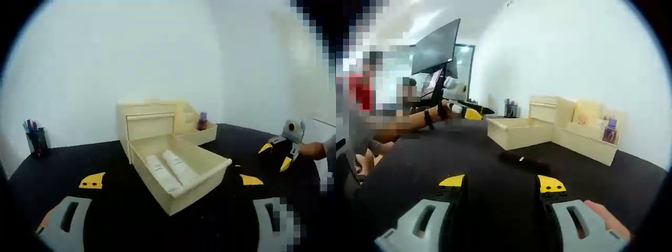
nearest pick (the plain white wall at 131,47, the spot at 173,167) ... the spot at 173,167
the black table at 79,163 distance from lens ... 22.0 cm
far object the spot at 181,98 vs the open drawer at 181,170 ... the spot at 181,98
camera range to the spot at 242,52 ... 52.5 cm
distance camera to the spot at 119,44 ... 33.6 cm
